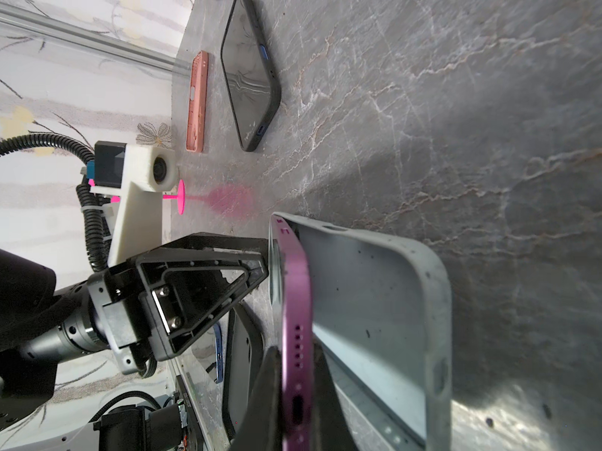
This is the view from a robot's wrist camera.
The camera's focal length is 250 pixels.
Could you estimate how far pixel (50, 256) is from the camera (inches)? Around 24.2 in.
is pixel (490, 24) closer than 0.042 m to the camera No
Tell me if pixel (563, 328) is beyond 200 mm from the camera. No
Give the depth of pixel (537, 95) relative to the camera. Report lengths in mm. Estimated at 82 mm.
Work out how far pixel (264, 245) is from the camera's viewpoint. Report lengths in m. It's roughly 0.209 m from the lens.
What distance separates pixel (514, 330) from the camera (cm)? The depth is 8.9 cm.
